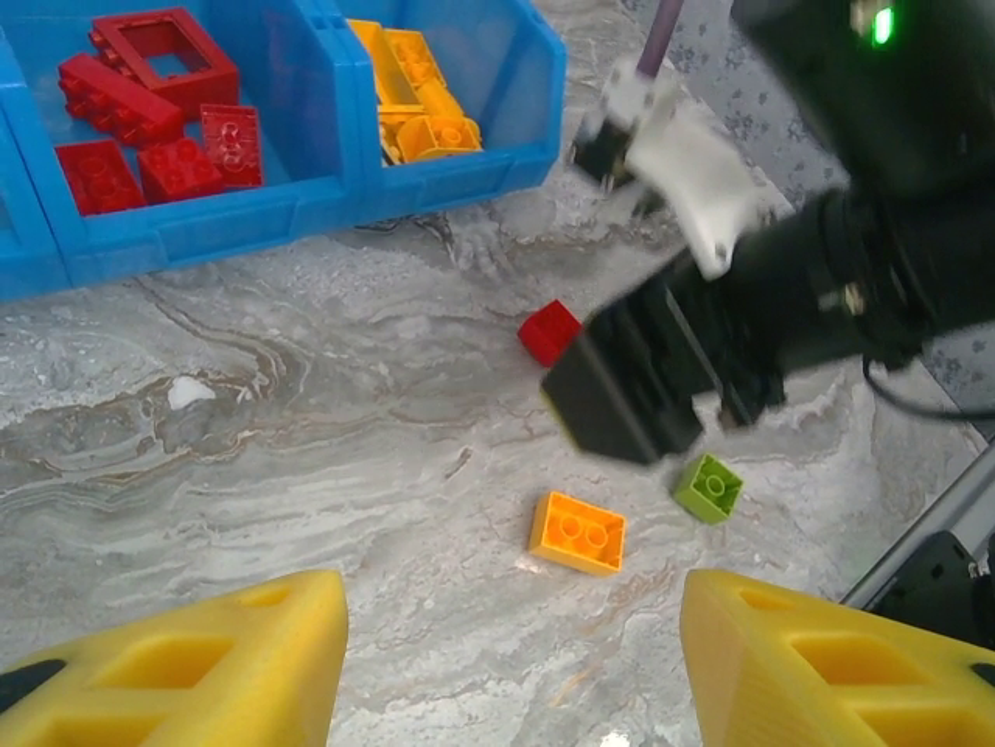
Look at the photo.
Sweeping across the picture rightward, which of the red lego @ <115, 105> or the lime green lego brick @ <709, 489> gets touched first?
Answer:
the red lego
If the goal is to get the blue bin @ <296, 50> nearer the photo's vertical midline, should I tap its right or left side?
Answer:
left
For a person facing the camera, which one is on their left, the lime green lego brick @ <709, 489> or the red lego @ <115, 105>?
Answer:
the lime green lego brick
